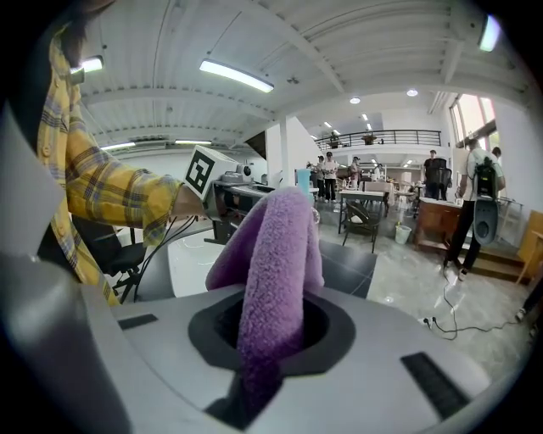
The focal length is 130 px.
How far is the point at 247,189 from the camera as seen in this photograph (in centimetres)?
17.0

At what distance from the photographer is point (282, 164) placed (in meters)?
3.212

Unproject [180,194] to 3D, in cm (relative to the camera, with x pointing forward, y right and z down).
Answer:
(19.1, -16.4, -4.1)

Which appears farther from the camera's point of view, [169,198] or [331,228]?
[331,228]

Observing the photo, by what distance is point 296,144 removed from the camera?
347.7 cm

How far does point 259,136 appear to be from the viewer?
4126 mm

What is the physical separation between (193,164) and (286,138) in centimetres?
340.0

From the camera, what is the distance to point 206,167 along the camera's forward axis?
0.157 metres

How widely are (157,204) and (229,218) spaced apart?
5.24 inches

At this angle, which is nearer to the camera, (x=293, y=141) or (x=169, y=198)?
(x=169, y=198)

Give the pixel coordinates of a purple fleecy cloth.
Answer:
(271, 254)

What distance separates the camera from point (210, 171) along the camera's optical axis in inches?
6.12

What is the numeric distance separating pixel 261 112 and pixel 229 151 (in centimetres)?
259.6

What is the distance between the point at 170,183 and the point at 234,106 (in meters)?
3.320

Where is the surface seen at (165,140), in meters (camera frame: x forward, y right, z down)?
(3.089, -3.600, -2.573)

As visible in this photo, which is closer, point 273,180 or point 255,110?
point 255,110

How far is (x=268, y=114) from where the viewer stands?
9.453 feet

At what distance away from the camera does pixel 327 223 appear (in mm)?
2757
